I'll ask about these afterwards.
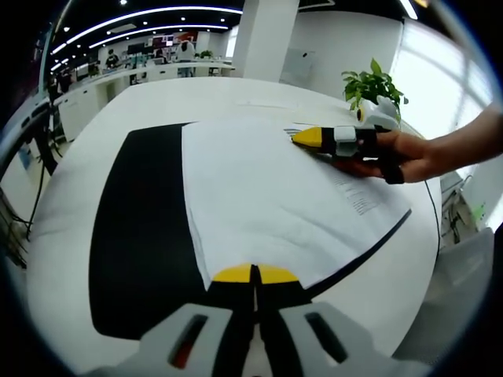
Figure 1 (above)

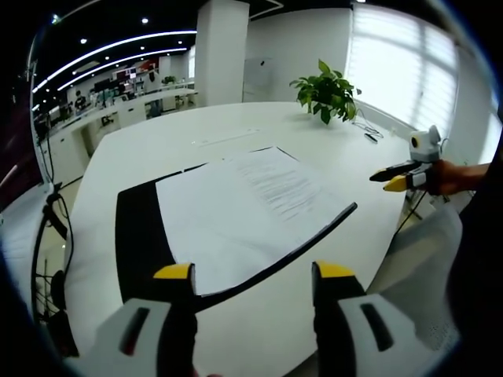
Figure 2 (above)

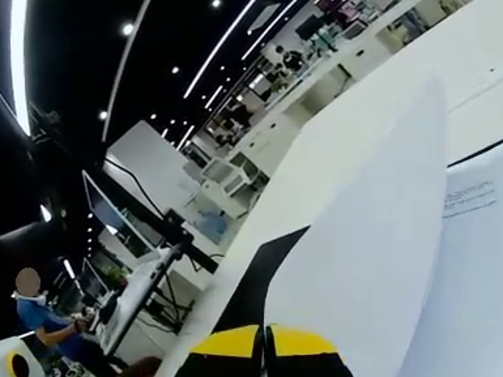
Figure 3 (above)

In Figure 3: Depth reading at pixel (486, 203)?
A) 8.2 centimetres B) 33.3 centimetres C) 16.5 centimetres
C) 16.5 centimetres
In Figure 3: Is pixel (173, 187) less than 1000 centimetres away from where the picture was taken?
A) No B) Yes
B) Yes
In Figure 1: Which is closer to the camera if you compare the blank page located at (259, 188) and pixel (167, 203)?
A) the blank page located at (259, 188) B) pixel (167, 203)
B) pixel (167, 203)
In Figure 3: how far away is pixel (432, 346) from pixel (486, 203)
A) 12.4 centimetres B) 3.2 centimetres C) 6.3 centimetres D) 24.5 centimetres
A) 12.4 centimetres
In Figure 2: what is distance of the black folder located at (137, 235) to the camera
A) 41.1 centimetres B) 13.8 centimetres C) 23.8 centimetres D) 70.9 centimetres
C) 23.8 centimetres
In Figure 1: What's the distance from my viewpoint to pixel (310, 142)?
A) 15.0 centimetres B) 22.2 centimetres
B) 22.2 centimetres
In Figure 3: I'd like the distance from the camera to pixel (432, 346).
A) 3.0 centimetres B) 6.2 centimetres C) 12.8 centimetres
C) 12.8 centimetres
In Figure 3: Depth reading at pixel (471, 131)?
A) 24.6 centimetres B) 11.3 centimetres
A) 24.6 centimetres
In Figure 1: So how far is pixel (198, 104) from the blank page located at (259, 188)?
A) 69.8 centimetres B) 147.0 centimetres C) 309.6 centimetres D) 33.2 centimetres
D) 33.2 centimetres
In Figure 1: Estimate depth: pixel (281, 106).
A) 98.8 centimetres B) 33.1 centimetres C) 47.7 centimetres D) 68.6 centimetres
C) 47.7 centimetres
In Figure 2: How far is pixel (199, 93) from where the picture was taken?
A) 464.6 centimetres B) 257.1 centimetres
B) 257.1 centimetres
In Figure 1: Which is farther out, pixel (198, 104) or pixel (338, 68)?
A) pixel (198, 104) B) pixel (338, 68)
B) pixel (338, 68)
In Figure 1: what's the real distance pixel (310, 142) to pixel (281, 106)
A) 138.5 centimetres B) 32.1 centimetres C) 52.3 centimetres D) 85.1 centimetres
B) 32.1 centimetres
